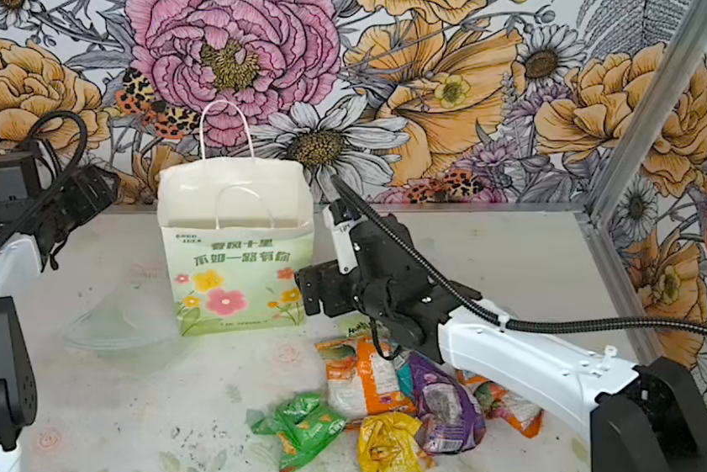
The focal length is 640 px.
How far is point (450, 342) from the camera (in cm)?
63.4
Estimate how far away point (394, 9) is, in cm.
97.5
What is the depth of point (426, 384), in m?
0.91
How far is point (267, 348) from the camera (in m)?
1.04
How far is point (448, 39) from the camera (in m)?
1.01
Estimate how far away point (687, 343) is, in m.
1.02
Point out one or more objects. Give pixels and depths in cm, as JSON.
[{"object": "green snack packet", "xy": [304, 427], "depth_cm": 87.2}, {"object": "yellow snack packet", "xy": [392, 455], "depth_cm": 85.3}, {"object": "purple Fox's berries packet", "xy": [450, 421], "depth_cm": 88.6}]
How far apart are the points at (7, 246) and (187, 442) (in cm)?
39.2
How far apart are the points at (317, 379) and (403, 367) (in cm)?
13.5
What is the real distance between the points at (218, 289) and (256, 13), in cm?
42.5
